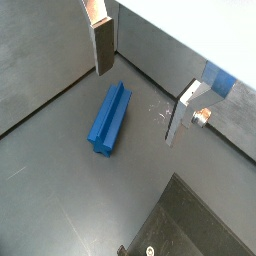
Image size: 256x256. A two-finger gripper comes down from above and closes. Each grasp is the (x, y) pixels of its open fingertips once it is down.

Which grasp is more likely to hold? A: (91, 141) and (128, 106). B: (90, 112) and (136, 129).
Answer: B

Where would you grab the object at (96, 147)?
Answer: [[95, 115], [129, 127]]

